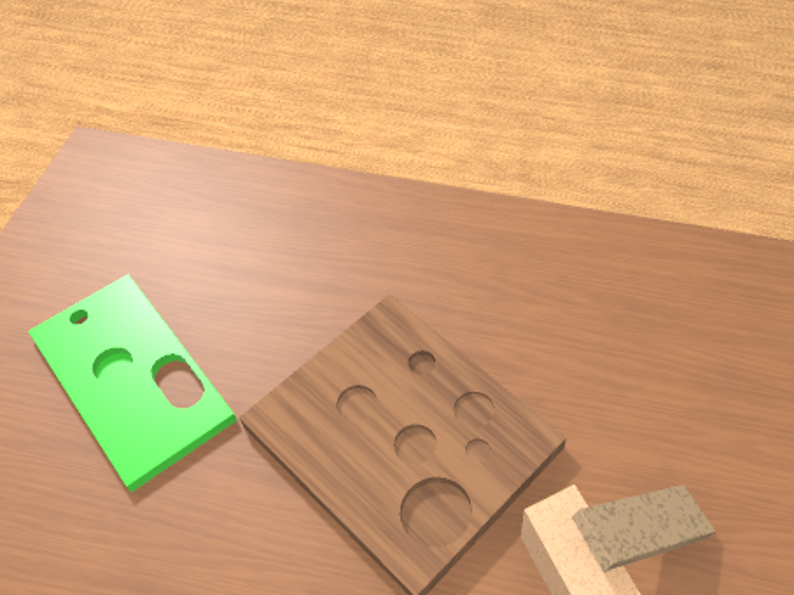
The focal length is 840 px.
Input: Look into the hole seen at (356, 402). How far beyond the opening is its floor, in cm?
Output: 0.5 cm
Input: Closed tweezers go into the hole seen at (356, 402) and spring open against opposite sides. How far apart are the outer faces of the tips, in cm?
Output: 3.2 cm
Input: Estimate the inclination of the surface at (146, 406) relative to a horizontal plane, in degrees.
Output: 0°
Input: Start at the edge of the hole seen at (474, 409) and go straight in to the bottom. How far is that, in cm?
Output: 0.4 cm
